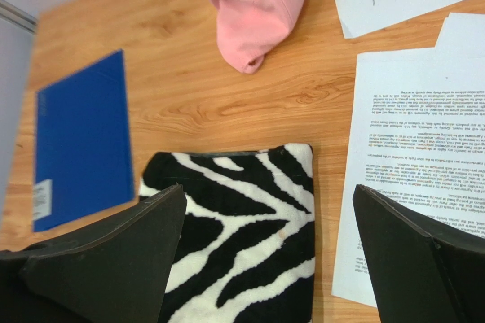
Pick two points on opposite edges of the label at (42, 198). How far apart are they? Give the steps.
True size ≈ 7.7 cm
Endpoints: (42, 181), (42, 218)
Size in pixels = 218 - 181 = 37 px
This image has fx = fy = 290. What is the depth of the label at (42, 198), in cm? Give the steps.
Depth = focal length · true size / size in pixels = 290 · 7.7 / 37 = 60.4 cm
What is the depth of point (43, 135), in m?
0.625
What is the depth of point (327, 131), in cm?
38.3
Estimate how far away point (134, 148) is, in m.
0.512
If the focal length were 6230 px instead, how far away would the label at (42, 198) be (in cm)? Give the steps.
Depth = focal length · true size / size in pixels = 6230 · 7.7 / 37 = 1296.5 cm
